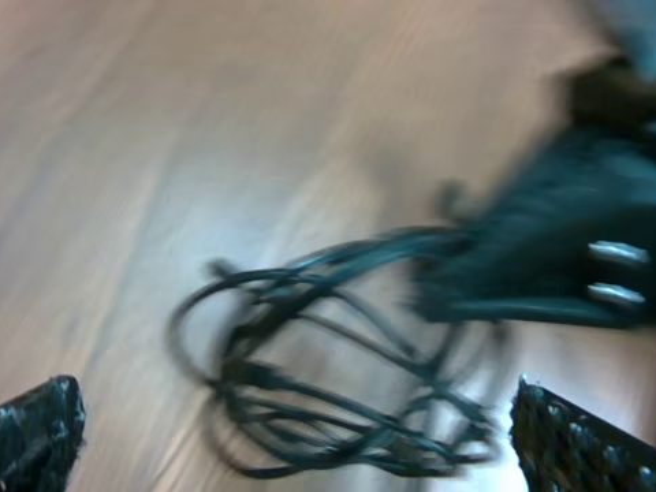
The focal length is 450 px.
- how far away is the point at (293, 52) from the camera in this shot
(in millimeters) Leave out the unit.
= 426
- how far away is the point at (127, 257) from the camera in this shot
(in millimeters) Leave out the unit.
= 370
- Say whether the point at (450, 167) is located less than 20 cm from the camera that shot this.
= No.
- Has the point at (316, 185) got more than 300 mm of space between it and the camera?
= Yes.
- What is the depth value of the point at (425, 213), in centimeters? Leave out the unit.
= 40.9
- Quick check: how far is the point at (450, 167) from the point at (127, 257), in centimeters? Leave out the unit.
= 30.1
